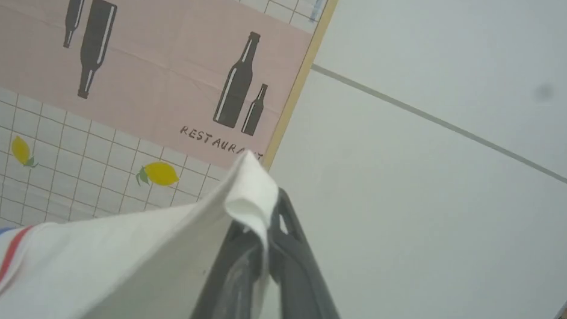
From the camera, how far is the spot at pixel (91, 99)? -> Approximately 0.49 m.
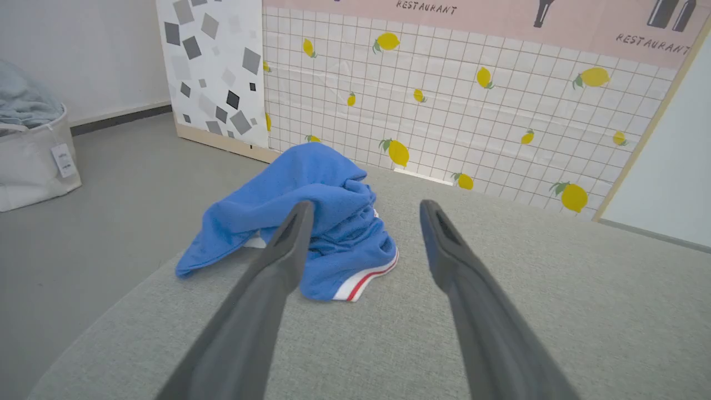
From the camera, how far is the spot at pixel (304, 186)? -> Approximately 0.26 m.
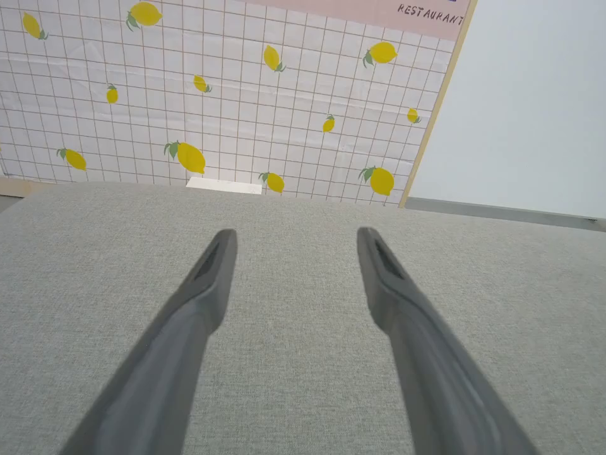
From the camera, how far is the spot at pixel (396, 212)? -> Approximately 0.44 m.
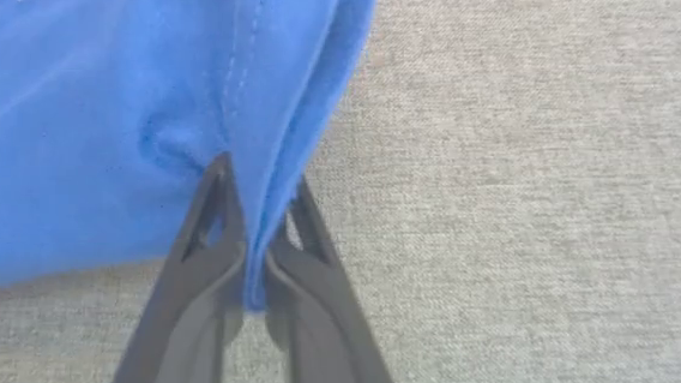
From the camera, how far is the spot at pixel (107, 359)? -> Approximately 0.14 m.
